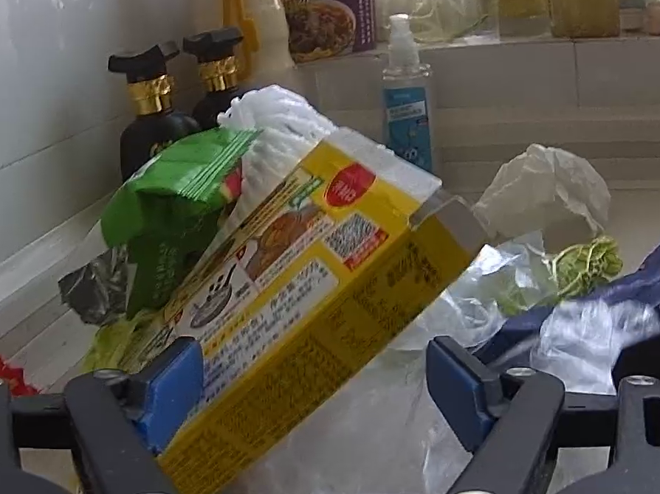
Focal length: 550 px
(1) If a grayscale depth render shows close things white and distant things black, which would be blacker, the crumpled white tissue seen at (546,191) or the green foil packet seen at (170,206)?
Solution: the crumpled white tissue
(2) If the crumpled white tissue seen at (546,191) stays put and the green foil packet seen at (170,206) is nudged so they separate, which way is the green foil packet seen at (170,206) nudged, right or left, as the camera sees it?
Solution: left
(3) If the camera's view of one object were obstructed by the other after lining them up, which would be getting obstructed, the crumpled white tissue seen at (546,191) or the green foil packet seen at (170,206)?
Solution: the crumpled white tissue
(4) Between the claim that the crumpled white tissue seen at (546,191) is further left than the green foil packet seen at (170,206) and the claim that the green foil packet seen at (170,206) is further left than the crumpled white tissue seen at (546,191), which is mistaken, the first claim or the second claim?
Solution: the first claim
